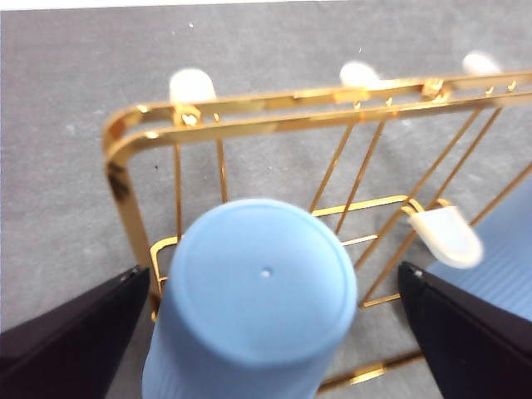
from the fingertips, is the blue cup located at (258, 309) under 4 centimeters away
Yes.

